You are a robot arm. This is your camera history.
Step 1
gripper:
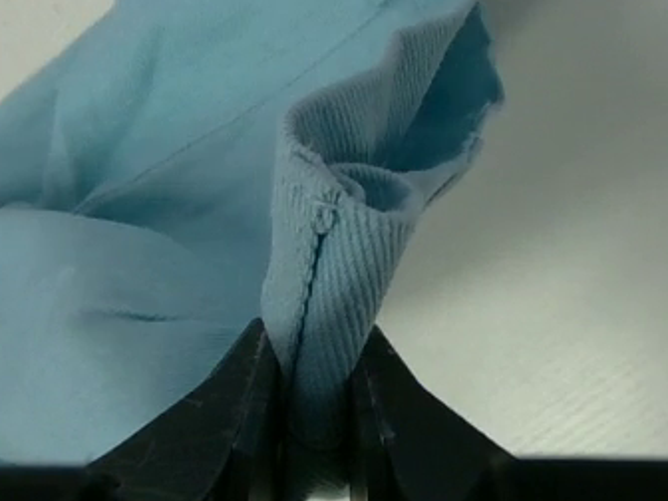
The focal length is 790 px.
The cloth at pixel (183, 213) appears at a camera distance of 32 cm.
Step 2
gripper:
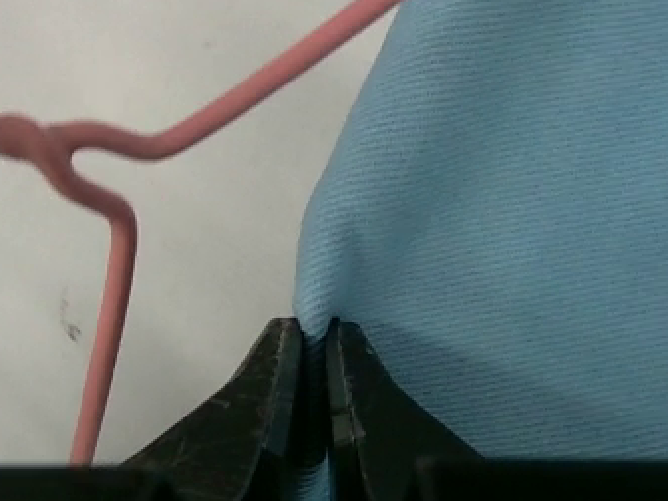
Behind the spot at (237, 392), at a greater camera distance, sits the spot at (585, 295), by 4 cm.
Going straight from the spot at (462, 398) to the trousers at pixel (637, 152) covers 6 cm.
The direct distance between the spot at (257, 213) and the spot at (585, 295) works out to 14 cm.
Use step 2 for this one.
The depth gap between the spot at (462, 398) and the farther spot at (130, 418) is 15 cm.
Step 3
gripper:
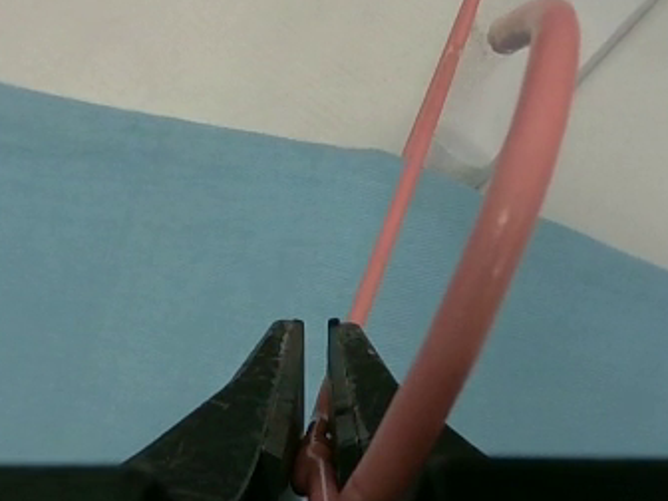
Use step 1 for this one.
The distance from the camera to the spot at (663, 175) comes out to 30 cm.
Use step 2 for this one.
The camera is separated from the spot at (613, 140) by 14 cm.
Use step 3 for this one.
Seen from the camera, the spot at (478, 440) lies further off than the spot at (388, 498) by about 26 cm.
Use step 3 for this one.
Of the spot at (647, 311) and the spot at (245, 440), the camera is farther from the spot at (647, 311).
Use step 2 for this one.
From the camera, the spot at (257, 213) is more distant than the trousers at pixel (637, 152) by 12 cm.
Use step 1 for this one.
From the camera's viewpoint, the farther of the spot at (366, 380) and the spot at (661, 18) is the spot at (661, 18).
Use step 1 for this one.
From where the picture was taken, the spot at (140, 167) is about 32 cm away.
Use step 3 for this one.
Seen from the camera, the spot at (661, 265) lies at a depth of 35 cm.
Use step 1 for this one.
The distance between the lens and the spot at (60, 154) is 34 cm.
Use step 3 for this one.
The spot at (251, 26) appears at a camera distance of 37 cm.
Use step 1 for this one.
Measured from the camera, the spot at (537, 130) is 31 cm away.
